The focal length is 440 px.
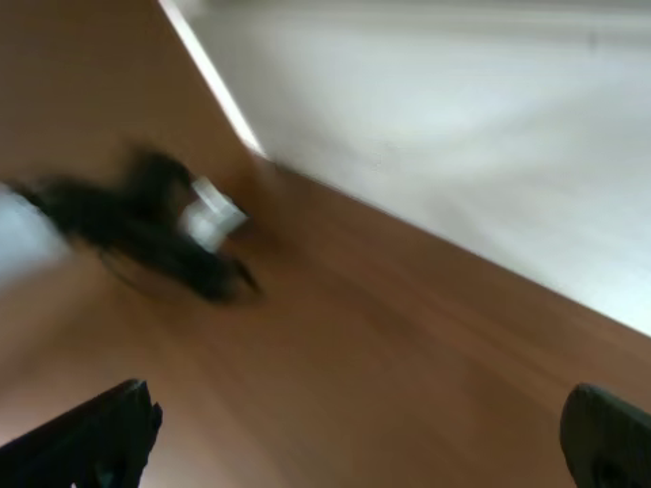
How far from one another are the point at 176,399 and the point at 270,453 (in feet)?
0.644

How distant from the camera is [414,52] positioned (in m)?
0.485

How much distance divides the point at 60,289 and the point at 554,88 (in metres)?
0.980

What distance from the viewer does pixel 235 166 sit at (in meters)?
1.091

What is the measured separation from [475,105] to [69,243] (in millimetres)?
446

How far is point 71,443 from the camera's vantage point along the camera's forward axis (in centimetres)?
7.1

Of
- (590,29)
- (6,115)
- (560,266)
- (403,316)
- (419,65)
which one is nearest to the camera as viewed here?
(590,29)

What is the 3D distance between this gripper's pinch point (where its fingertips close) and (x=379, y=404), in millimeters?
516

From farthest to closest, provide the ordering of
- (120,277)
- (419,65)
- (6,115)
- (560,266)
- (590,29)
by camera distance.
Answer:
(120,277) → (6,115) → (560,266) → (419,65) → (590,29)

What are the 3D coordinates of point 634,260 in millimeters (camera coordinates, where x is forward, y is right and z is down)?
(447, 332, 18)

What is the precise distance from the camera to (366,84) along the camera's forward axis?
0.592 m

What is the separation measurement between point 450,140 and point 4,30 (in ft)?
2.439

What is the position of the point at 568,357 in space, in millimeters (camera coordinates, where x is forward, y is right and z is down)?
(526, 304, 142)

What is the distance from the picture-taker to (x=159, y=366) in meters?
0.756

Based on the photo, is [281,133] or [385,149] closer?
[385,149]

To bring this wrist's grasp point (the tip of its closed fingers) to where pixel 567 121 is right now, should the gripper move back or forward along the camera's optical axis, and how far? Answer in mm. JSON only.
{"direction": "forward", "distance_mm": 300}

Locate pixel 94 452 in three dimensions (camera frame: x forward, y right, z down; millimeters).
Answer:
(77, -39, 35)

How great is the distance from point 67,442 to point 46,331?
101.3 centimetres

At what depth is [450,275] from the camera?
0.669 meters

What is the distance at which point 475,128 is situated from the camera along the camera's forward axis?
1.620ft

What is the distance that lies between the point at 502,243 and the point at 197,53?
0.729 m

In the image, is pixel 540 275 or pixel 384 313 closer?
pixel 540 275

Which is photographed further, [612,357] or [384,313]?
[384,313]

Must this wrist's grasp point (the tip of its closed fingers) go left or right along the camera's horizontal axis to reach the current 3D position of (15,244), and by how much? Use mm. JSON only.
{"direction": "left", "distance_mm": 295}

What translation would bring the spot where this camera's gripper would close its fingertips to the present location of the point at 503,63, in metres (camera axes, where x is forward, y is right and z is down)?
(0.310, 0.163, -0.207)

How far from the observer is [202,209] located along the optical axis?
59.9 centimetres

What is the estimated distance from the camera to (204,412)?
66.6cm
